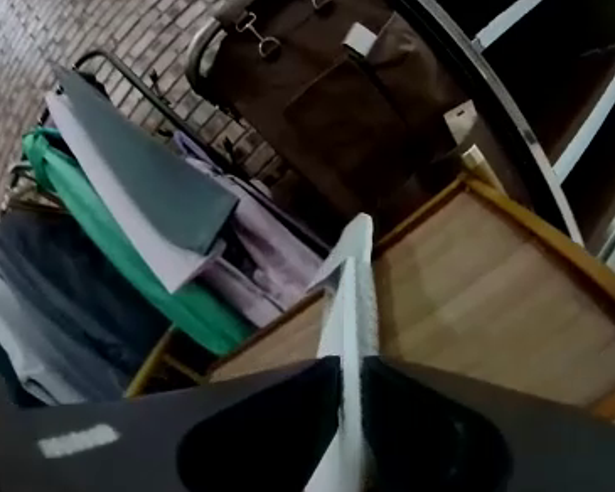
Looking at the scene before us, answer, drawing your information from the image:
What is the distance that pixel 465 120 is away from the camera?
310mm

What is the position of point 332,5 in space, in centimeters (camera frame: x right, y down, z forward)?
(2.1, -35.0, 28.6)

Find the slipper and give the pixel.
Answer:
(346, 352)

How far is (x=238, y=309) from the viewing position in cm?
48.5

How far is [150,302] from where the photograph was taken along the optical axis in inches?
19.49

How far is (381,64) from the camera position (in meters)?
0.27

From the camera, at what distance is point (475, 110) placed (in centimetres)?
30.6

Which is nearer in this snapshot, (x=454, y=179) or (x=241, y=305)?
(x=454, y=179)

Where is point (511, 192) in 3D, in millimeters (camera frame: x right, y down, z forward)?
(341, -90, 339)

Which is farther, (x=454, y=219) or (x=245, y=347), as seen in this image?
(x=245, y=347)

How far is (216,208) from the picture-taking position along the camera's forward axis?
1.282ft

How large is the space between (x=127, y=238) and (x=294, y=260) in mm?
313

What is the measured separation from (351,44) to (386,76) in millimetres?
62

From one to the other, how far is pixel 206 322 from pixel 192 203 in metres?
0.24

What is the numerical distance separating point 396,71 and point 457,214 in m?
0.21

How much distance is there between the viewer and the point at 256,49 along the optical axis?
12.41 inches

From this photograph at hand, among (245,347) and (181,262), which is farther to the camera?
(245,347)

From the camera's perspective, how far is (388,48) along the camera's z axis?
263mm
